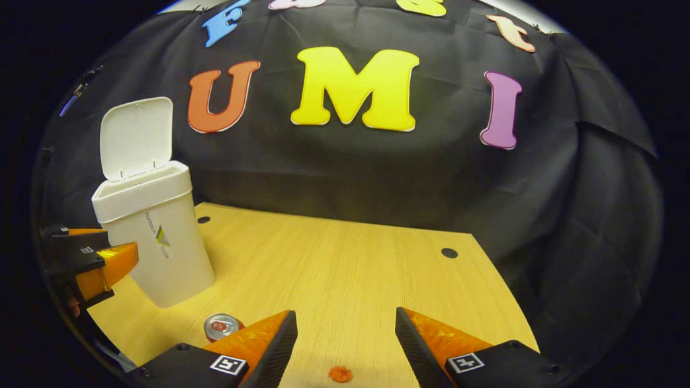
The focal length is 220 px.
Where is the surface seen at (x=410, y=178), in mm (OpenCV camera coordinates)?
(187, -54, 590)

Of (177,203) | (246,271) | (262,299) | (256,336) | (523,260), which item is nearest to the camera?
(256,336)

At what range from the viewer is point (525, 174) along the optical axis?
52.0 cm

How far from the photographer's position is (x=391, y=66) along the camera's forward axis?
49.3 centimetres

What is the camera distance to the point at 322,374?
0.183 metres

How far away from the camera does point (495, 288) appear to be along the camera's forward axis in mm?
348

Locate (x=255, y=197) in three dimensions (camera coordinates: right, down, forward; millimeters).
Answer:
(-301, 7, 674)

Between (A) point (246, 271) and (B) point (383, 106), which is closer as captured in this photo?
(A) point (246, 271)

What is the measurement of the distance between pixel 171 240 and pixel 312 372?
321 mm

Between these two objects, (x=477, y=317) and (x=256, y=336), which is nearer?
(x=256, y=336)

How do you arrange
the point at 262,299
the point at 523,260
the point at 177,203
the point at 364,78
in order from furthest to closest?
the point at 523,260
the point at 364,78
the point at 262,299
the point at 177,203

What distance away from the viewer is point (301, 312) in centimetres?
29.9

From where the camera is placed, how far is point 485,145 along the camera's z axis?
520 millimetres

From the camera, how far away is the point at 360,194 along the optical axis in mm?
629

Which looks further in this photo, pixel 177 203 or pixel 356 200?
pixel 356 200

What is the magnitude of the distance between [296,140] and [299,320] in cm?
51.5

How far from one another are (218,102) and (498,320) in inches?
39.73

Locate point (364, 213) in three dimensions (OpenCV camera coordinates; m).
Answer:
(0.061, 0.067, 0.651)

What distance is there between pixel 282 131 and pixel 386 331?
609 millimetres

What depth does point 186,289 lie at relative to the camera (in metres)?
0.282

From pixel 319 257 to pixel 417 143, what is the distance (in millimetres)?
425

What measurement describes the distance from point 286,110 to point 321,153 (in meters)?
0.185

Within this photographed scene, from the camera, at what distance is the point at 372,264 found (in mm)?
449
